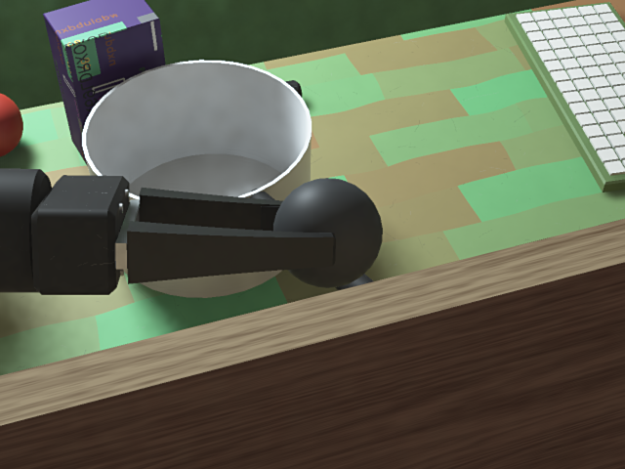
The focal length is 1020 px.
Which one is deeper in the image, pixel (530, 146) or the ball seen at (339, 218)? pixel (530, 146)
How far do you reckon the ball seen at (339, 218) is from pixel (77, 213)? 125 millimetres
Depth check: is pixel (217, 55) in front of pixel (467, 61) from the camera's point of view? no
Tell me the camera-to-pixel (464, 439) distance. 424 millimetres
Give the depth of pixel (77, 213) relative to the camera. 470 millimetres
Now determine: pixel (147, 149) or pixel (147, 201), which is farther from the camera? pixel (147, 149)
